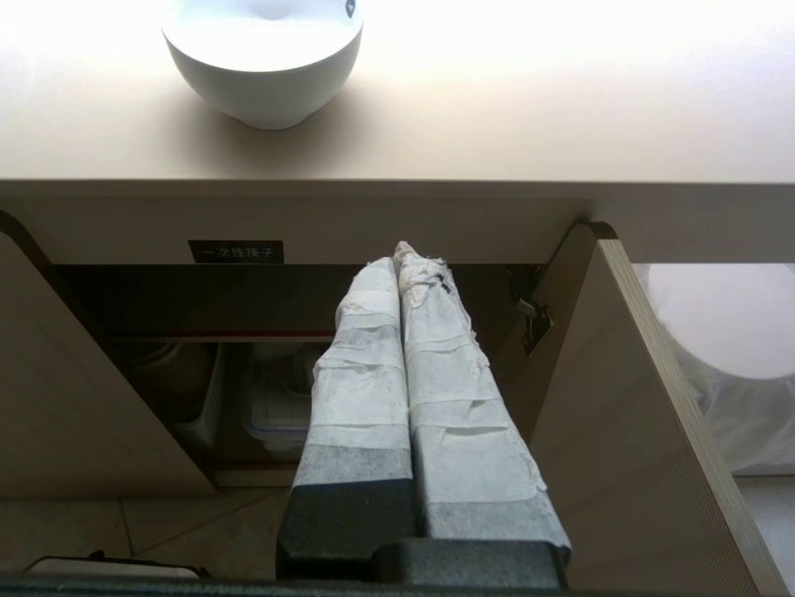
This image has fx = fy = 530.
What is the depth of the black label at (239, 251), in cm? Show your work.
True size: about 7.0 cm
Endpoints: (191, 251), (283, 252)
Apparent size = sqrt((283 - 191)^2 + (252 - 251)^2) = 92 px
Depth = focal length * true size / apparent size = 530 * 7.0 / 92 = 40.3 cm
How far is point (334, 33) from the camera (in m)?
0.335
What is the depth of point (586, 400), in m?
0.403
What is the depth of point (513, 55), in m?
0.390
